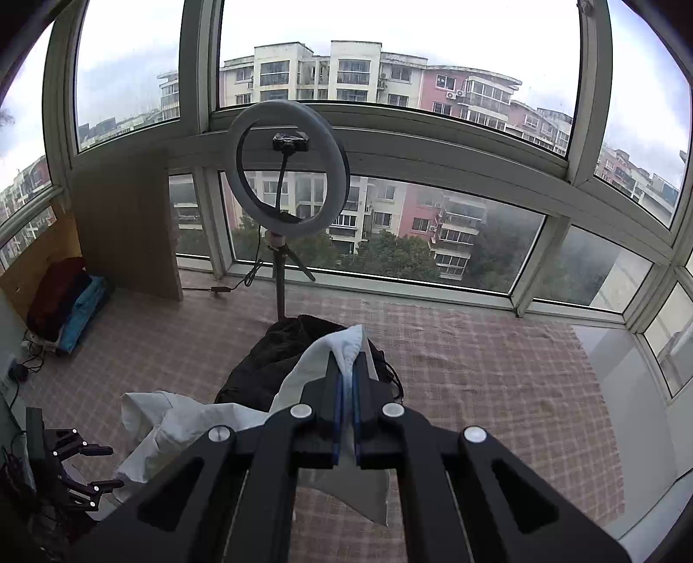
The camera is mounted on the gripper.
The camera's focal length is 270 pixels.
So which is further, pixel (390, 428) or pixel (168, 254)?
Pixel (168, 254).
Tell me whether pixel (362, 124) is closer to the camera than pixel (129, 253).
Yes.
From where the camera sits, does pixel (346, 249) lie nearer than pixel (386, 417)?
No.
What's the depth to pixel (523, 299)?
65.5 centimetres.
